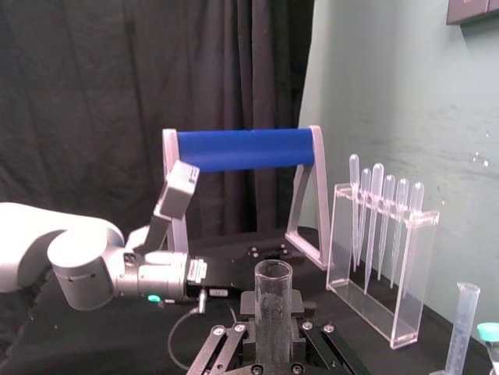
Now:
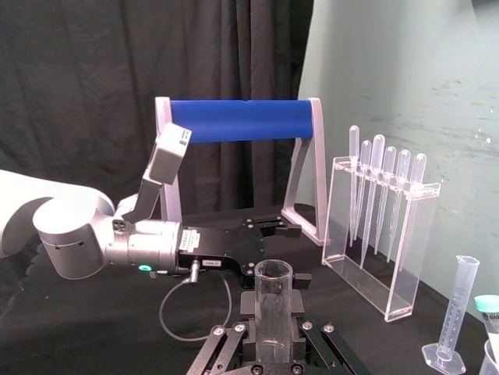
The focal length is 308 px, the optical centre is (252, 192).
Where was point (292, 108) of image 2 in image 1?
[293, 136]
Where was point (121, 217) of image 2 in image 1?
[132, 250]
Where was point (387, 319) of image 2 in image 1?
[392, 346]
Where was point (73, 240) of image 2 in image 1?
[86, 272]
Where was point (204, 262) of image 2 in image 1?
[211, 292]
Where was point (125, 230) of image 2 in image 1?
[136, 262]
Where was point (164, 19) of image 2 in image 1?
[169, 50]
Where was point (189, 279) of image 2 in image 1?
[197, 309]
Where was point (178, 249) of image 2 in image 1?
[186, 279]
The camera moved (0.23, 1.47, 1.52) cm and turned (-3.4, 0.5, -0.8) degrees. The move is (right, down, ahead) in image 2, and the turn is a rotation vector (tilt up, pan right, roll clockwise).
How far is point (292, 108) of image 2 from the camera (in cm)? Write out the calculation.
Same point in image 1: (293, 136)
Lens distortion: small
Without the rotation = (293, 136) rotated by (3.4, -0.5, 0.8) degrees = (292, 118)
Shift in y = 118 − 108 = 10 px
Pixels from centre = 118 − 192 = -74 px
Depth = (focal length × move down − pixels from centre × move ahead) ÷ shift = (308 × 1.47 − (-74) × 1.52) ÷ 10 = (452.76 − (-112.48)) ÷ 10 = 565.24 ÷ 10 = 56.5 cm
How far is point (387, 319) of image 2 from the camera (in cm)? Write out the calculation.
Same point in image 1: (392, 346)
Lens distortion: small
Without the rotation = (392, 346) rotated by (3.4, -0.5, 0.8) degrees = (383, 325)
Shift in y = 325 − 319 = 6 px, too small to triangulate
Depth ≈ 41.4 cm
